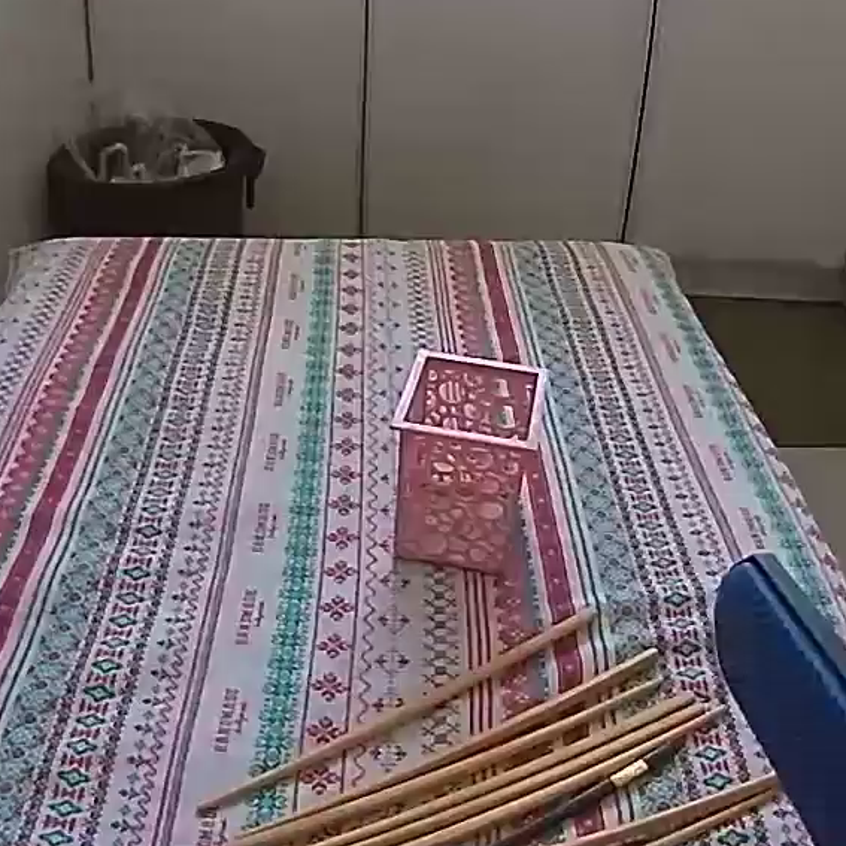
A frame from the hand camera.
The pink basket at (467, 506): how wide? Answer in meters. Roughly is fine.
0.07 m
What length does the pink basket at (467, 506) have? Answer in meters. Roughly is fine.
0.12 m
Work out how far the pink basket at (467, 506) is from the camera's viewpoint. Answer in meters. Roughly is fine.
0.49 m
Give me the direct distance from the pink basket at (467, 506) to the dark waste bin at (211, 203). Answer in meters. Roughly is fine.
0.70 m
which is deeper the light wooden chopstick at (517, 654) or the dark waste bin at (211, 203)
The dark waste bin
